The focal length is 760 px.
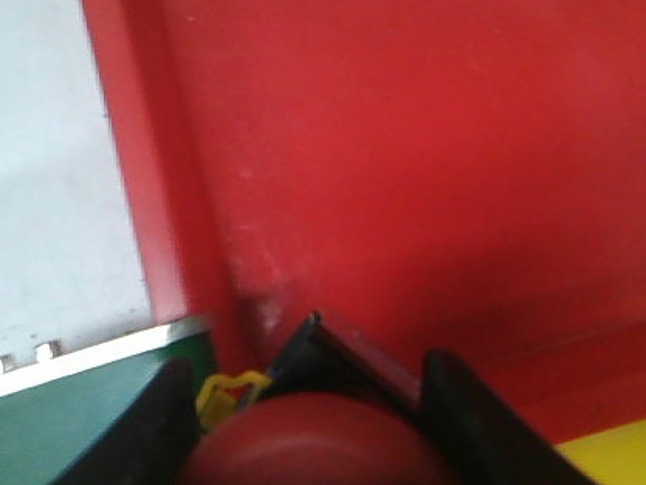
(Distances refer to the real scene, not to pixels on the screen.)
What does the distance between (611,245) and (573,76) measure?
64 mm

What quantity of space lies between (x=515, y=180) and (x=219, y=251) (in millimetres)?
112

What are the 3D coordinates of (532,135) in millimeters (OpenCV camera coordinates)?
(78, -40, 282)

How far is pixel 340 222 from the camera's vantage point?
0.913 feet

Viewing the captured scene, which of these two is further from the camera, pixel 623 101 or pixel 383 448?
pixel 623 101

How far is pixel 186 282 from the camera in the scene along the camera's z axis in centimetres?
24.6

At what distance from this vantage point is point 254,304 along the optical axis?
0.272 metres

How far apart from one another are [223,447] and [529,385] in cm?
18.1

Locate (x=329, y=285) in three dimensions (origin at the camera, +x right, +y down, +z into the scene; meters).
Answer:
(0.002, 0.016, 0.275)

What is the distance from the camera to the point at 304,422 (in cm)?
9.0

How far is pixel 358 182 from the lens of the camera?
281 mm

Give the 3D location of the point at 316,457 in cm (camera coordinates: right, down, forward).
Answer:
(-0.1, 2.4, 8.7)

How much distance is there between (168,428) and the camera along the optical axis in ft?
0.304

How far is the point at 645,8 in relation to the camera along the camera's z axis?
0.940ft

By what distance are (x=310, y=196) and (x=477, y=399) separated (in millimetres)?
186

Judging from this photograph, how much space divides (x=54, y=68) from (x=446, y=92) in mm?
150

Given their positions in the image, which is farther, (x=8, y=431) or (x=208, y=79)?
(x=208, y=79)

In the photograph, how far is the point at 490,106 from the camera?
0.284 metres

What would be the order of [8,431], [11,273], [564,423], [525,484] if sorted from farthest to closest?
1. [11,273]
2. [564,423]
3. [8,431]
4. [525,484]

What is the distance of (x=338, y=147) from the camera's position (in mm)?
282

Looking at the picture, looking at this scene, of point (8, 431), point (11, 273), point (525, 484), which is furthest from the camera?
point (11, 273)

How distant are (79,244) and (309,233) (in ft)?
0.278

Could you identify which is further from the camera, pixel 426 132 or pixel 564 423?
pixel 426 132
